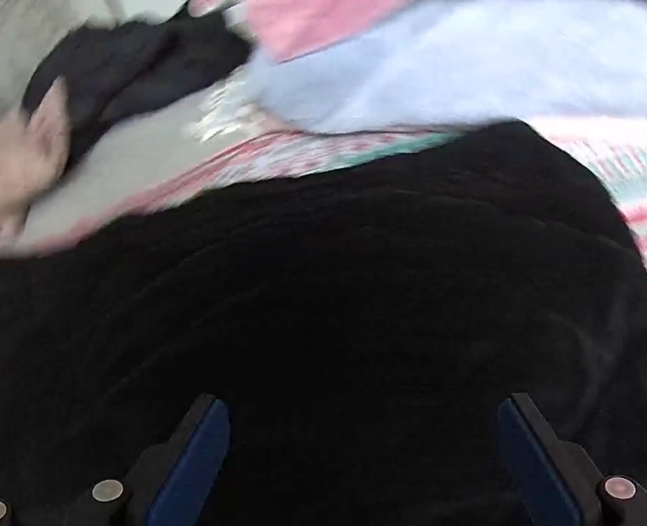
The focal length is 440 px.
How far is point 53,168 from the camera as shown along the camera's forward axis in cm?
53.3

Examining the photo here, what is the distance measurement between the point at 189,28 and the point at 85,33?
0.723 feet

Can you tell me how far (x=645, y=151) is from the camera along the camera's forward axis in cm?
28.3

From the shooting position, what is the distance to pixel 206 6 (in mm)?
411

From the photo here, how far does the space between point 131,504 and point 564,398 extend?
0.152 m

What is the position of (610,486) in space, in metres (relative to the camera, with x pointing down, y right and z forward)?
(0.043, 0.054, 0.063)

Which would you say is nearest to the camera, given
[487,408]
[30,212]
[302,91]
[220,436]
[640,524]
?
[640,524]

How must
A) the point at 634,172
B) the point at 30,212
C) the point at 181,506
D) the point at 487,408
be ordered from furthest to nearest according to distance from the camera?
the point at 30,212 → the point at 634,172 → the point at 487,408 → the point at 181,506

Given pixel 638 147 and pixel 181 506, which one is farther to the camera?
pixel 638 147

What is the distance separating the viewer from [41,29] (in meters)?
0.966

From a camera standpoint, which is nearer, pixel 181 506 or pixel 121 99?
pixel 181 506

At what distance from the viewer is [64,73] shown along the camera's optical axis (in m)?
0.631

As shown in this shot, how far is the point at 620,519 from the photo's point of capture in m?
0.055

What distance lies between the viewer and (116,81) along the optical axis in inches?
24.50

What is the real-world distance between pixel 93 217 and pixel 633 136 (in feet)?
1.789

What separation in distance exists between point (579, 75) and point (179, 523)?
0.371 m

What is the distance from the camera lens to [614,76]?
269mm

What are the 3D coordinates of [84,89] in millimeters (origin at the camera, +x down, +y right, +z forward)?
(-285, -401, 615)

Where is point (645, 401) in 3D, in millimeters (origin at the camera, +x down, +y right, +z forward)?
(59, 137, 145)

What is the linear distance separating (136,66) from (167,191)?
0.340m

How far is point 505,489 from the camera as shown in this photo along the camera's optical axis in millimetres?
127

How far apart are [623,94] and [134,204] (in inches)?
18.77

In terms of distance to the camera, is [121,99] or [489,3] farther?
[121,99]
